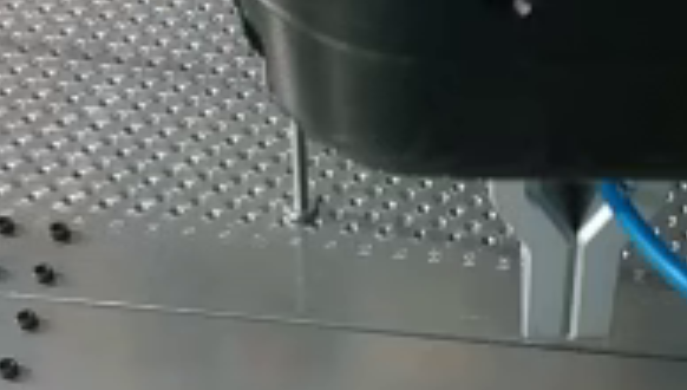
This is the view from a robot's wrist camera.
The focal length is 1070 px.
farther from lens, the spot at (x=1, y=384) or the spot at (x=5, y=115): The spot at (x=5, y=115).
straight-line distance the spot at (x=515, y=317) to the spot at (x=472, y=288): 3.0 cm.
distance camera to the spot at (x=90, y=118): 68.3 cm.
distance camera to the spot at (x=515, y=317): 58.8 cm.
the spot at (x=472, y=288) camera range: 60.2 cm.
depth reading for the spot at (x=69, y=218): 63.3 cm.
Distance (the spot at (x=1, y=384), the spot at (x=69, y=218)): 11.0 cm.
